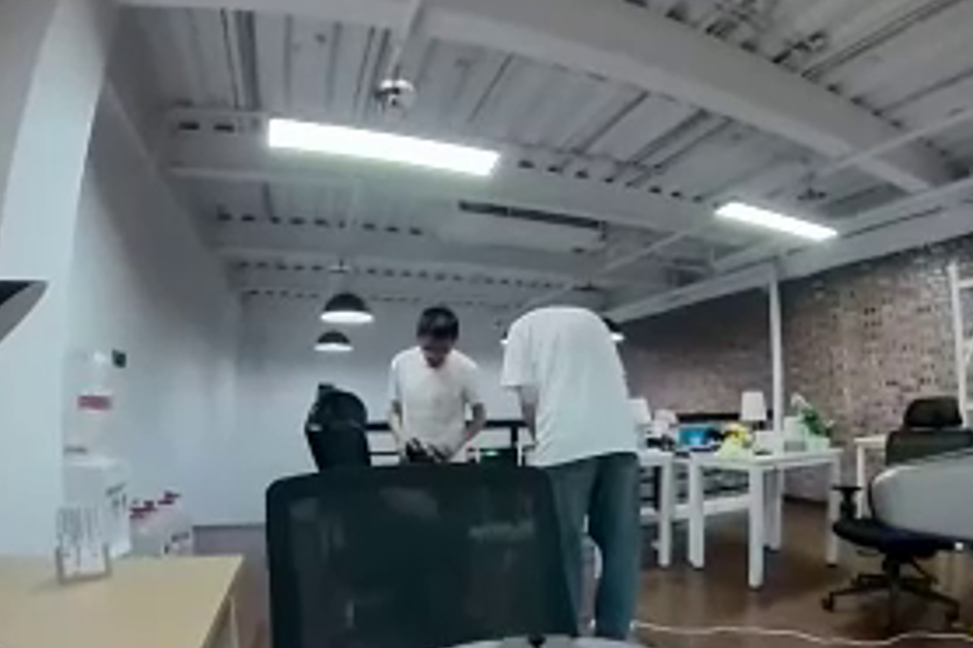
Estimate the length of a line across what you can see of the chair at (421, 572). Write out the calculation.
Real size ≈ 46.7 cm
Opposite edges: (271, 581), (561, 565)
Apparent size = √((561 - 271)² + (581 - 565)²) = 290 px
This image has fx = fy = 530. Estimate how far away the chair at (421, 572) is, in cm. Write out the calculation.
Distance from the camera = focal length · real size / apparent size = 530 · 46.7 / 290 = 85.3 cm
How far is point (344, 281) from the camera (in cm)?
513.8
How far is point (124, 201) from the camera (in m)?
2.476
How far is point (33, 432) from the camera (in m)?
1.309
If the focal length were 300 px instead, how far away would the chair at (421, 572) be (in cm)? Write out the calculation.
Distance from the camera = focal length · real size / apparent size = 300 · 46.7 / 290 = 48.3 cm
